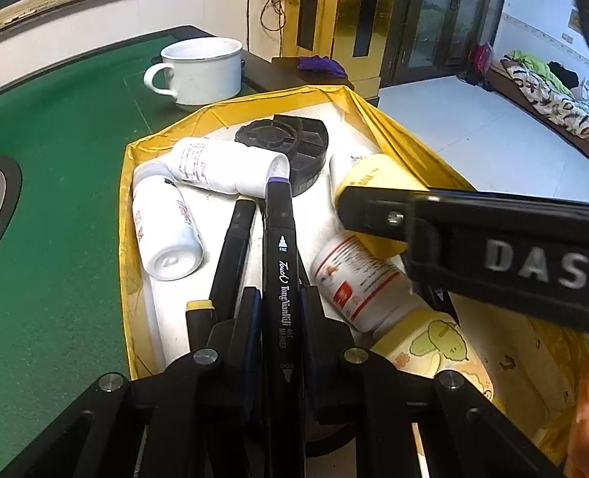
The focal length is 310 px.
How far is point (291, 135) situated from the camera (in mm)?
213

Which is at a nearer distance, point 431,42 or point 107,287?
point 107,287

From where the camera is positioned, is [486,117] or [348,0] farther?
[486,117]

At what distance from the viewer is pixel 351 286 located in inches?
5.45

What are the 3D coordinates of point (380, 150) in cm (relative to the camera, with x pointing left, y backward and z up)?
(-6.3, -21.6, 6.4)

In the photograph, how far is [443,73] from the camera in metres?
2.728

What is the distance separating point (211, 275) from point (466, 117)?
8.689 ft

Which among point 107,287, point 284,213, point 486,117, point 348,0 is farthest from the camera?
point 486,117

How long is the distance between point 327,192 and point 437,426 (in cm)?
17.1

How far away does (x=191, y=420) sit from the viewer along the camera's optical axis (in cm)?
5.7

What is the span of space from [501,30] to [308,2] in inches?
135.34

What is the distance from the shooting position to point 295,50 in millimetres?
1404

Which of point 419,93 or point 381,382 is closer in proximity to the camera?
point 381,382

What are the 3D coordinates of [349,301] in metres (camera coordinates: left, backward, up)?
(-0.025, -0.138, -0.028)

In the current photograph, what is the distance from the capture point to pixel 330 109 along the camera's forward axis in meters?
0.240

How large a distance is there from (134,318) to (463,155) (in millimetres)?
2056

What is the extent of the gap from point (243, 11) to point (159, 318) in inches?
59.92

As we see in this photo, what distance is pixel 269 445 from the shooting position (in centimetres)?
8.7

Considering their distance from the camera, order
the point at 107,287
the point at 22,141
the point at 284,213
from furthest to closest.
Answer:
the point at 22,141
the point at 107,287
the point at 284,213

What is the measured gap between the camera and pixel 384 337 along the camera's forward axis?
11.9cm

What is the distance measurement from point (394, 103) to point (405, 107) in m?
0.092

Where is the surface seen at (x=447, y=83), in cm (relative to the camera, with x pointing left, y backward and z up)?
(-160.7, -265.6, 155.8)

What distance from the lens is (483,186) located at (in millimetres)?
1549
